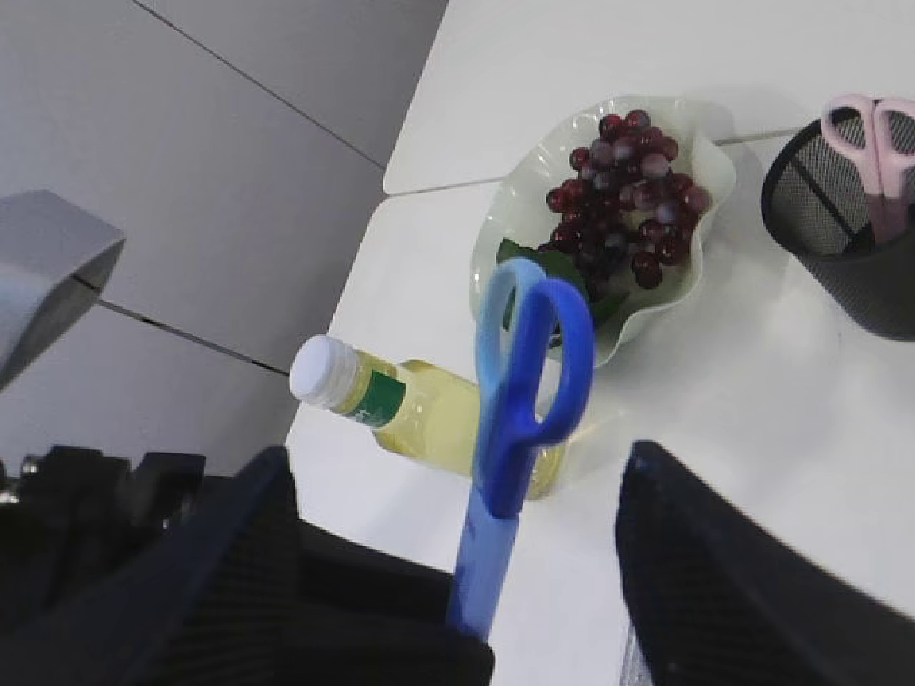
For horizontal centring in the photo, must the pen holder at (815, 200) travel left or right?
A: left
B: right
Answer: A
hand right of the pink scissors at (881, 165)?
A: Yes
B: No
Answer: B
Would moving the gripper ahead by 300 mm carry its fingertips past the pink scissors at (881, 165)?
A: Yes
B: No
Answer: A
